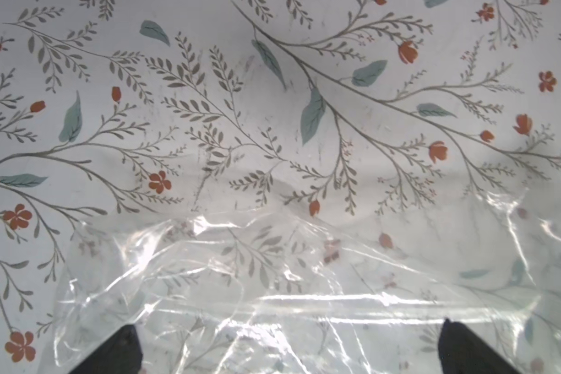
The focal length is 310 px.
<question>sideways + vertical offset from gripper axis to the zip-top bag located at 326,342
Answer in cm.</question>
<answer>right: 2.6 cm, down: 11.2 cm</answer>
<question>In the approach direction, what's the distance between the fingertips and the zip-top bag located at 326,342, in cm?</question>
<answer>roughly 7.8 cm</answer>
